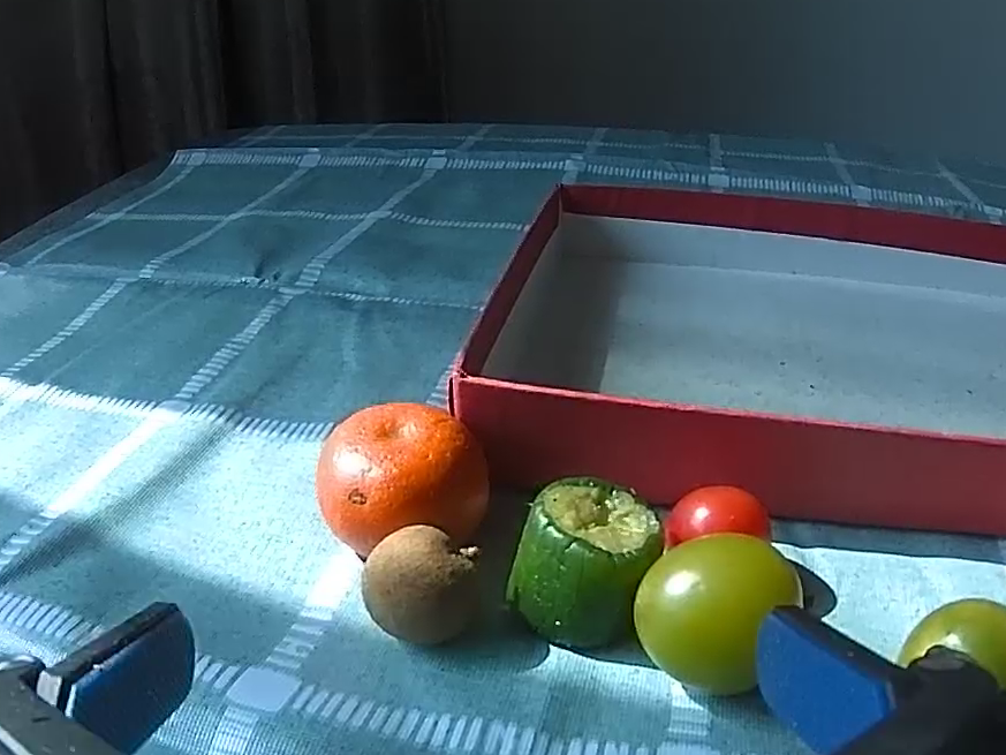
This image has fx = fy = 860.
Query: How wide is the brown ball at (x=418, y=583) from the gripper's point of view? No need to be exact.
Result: 26mm
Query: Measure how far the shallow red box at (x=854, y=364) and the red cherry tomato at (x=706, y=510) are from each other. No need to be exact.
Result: 140mm
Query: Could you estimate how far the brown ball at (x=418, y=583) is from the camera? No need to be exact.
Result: 184mm
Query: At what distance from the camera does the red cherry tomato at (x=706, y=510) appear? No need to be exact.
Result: 197mm
